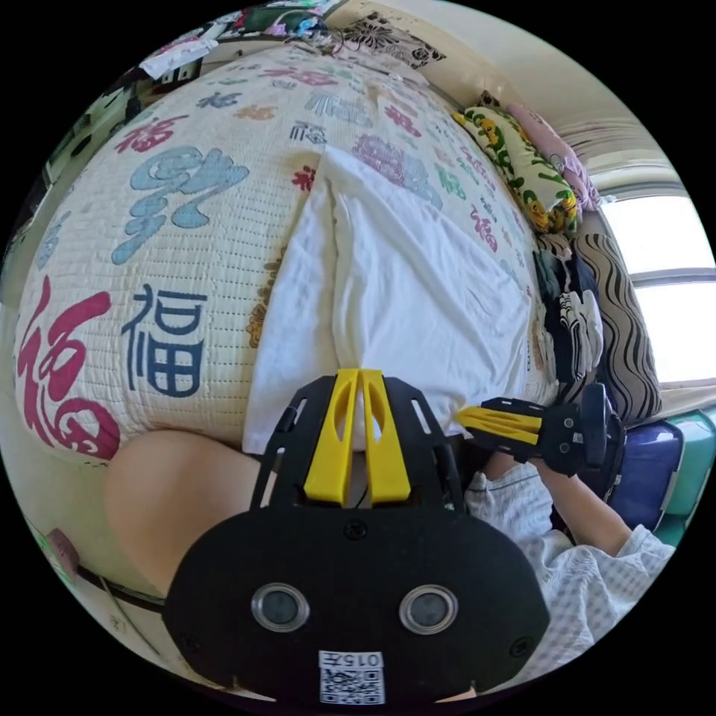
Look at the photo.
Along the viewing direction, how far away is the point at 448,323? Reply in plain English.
Roughly 11.2 inches from the viewpoint.
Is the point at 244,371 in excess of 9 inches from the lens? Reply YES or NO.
NO.
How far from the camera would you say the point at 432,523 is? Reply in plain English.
1.8 inches.
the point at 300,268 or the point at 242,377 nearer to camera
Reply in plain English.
Closer: the point at 242,377
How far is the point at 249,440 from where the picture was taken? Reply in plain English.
The point at 249,440 sits about 6.5 inches away.
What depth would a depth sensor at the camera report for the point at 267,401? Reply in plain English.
Around 6.6 inches.
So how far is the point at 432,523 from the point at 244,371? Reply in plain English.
That's roughly 6.6 inches.
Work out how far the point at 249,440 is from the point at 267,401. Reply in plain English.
It's about 1.6 inches.
